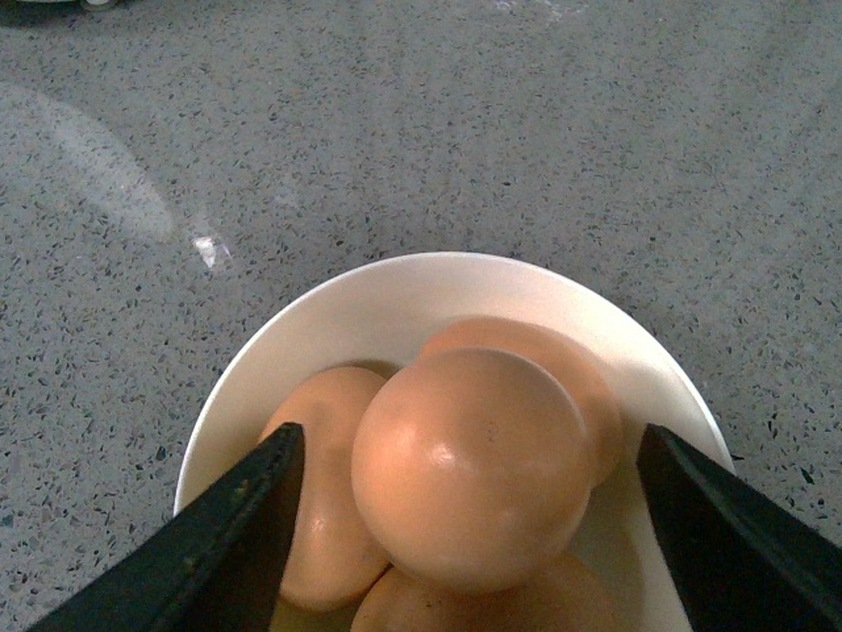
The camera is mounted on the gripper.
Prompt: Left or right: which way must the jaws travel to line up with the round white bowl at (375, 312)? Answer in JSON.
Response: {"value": "left"}

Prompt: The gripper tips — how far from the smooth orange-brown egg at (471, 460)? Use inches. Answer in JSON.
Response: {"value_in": 0.8}

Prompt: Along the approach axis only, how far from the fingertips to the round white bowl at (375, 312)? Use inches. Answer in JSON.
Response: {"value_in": 1.7}

